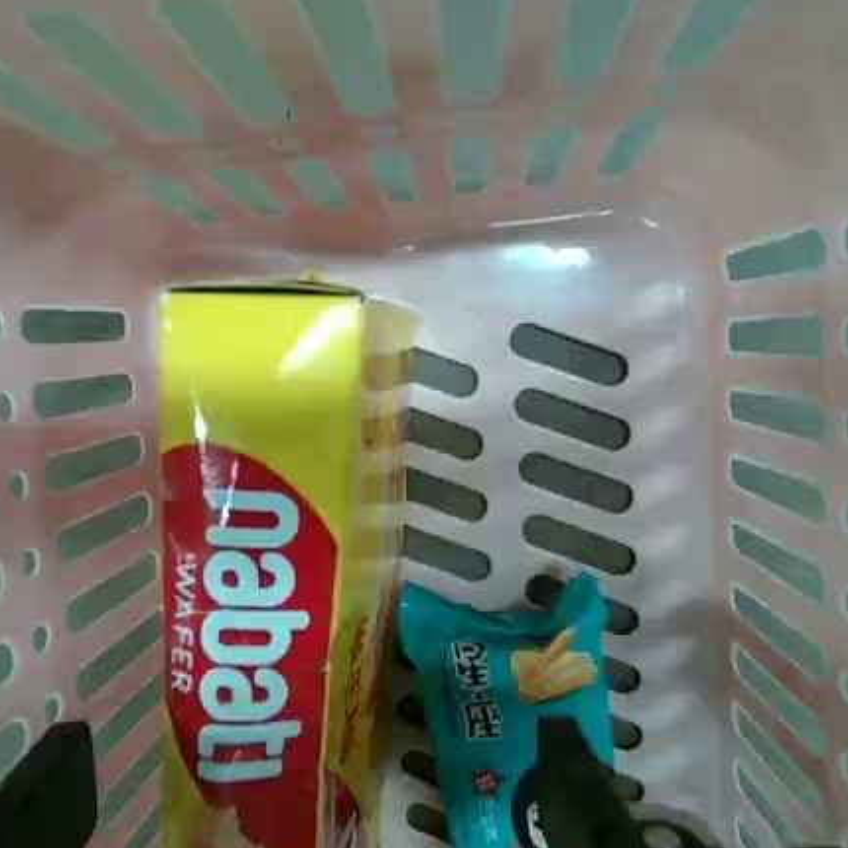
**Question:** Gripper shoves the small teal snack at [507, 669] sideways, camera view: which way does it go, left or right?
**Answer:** Right

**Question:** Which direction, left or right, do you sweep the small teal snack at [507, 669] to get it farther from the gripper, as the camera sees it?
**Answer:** Right

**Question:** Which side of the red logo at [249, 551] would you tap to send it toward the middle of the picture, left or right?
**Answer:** Left

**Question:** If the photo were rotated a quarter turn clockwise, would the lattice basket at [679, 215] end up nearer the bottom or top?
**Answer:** Bottom

